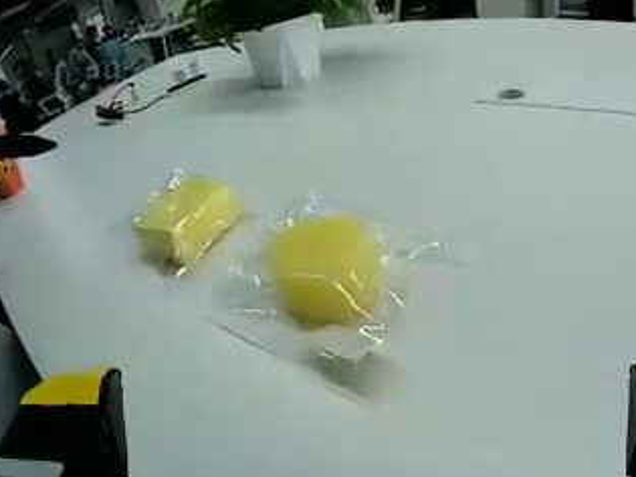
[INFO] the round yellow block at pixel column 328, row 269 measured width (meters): 0.080
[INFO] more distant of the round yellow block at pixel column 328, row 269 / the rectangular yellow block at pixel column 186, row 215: rectangular yellow block
